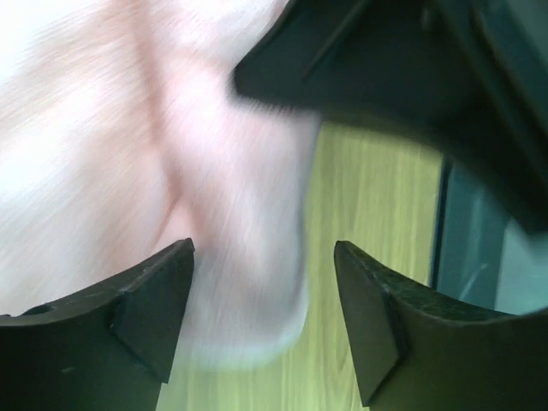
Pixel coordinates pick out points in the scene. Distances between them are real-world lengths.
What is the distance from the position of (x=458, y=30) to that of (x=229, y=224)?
127mm

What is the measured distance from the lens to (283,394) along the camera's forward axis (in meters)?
0.241

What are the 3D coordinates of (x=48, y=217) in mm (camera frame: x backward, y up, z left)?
(-145, -3, 100)

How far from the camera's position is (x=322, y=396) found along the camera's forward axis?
0.265 meters

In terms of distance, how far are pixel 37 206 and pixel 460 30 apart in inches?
6.43

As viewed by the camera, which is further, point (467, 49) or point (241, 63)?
point (241, 63)

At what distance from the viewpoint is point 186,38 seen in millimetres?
150

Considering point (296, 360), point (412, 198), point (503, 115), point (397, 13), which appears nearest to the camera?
point (503, 115)

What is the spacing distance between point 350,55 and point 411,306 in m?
0.079

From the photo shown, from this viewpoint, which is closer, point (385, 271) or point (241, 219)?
point (385, 271)

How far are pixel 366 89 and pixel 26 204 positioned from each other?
143 millimetres

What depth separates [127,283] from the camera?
0.094 m

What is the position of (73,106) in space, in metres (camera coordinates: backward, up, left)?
(-0.143, 0.045, 0.087)

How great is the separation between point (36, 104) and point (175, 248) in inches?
3.27

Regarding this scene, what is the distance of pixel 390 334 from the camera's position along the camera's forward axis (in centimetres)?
7.9

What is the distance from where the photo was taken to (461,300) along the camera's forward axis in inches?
14.27

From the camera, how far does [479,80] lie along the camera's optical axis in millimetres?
72

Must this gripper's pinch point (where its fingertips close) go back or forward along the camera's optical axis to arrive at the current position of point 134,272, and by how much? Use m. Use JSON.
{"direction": "back", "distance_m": 0.045}

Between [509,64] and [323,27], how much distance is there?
66 mm

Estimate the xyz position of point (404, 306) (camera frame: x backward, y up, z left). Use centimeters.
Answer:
(-7.6, -2.2, -2.9)

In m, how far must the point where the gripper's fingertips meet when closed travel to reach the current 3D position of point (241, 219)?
0.028

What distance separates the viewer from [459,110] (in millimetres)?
81

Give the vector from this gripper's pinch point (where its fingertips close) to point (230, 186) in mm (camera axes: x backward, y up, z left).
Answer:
(-18, 28, 17)

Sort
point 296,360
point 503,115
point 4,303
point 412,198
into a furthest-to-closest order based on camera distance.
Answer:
point 412,198, point 296,360, point 4,303, point 503,115

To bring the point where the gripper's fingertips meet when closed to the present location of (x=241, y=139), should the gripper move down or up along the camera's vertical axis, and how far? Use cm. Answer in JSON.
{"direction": "up", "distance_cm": 5.1}

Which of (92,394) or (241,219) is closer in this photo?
(92,394)

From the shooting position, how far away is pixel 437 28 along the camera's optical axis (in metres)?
0.084
